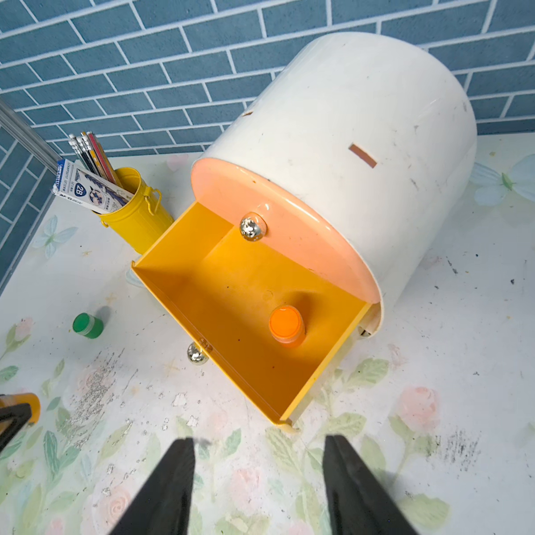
Q: Can you estimate how wide the box at (81, 186) actually is? Roughly is fine.
A: 2 inches
